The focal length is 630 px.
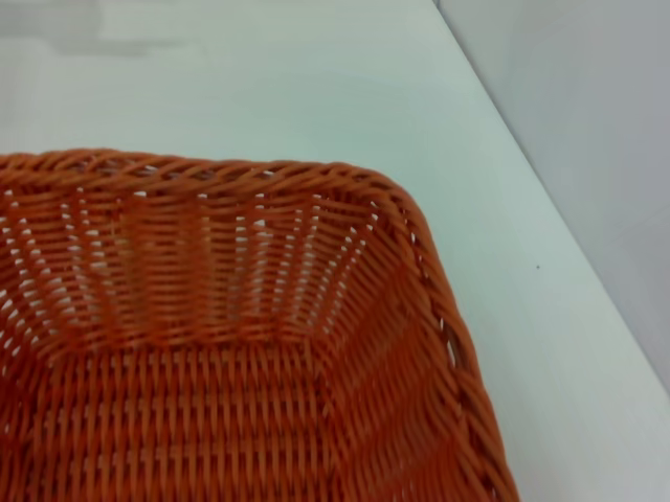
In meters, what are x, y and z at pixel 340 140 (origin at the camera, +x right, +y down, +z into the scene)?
(-0.001, -0.077, 0.435)

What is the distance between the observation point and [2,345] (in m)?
0.266

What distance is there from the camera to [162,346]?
0.304m

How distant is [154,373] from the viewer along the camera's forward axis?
0.970ft

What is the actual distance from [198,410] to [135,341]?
0.046 m

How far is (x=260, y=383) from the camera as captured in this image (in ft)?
0.988

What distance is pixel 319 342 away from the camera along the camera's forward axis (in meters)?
0.315

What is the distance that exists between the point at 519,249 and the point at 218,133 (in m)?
0.209

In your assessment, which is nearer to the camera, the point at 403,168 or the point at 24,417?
the point at 24,417

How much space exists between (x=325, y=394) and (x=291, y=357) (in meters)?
0.026

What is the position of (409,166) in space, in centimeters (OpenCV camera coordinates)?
(4.6, -5.8, 43.0)

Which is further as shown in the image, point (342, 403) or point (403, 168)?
point (403, 168)

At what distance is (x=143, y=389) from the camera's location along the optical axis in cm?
29.1

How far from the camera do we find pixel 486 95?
497 mm

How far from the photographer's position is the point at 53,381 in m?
0.287

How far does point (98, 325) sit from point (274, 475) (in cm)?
10.5

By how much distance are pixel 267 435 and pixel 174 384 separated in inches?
1.95

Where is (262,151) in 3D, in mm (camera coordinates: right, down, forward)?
(-53, -67, 416)

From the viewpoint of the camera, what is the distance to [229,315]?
11.91 inches

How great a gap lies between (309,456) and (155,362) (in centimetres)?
8.5
